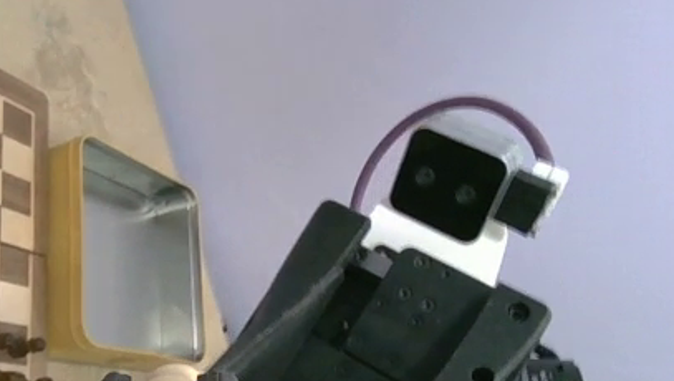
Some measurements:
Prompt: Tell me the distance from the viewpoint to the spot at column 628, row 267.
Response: around 73.7 cm

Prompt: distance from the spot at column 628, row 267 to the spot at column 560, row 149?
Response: around 13.1 cm

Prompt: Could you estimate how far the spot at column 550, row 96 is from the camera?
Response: around 72.9 cm

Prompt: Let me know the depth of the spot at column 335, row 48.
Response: around 78.1 cm

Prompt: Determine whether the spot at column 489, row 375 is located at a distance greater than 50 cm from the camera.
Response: nope

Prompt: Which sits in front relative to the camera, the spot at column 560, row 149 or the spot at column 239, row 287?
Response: the spot at column 560, row 149

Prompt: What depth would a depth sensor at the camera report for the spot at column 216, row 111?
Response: around 83.3 cm

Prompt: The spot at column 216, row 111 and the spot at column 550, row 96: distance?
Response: around 35.5 cm

